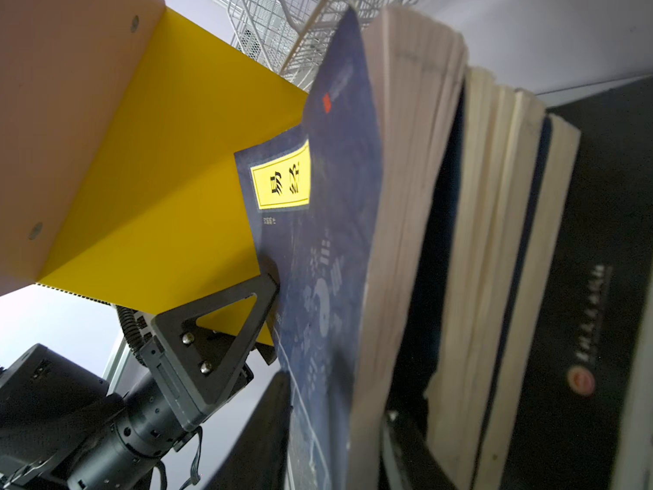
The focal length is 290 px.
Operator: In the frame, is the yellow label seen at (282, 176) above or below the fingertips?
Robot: In the frame, the yellow label seen at (282, 176) is above the fingertips.
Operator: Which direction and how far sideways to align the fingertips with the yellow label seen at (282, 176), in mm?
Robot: 23 millimetres left, more or less.
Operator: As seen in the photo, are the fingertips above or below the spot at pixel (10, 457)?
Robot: In the photo, the fingertips are above the spot at pixel (10, 457).
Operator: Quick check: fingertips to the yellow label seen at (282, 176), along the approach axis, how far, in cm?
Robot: It's 9.2 centimetres.
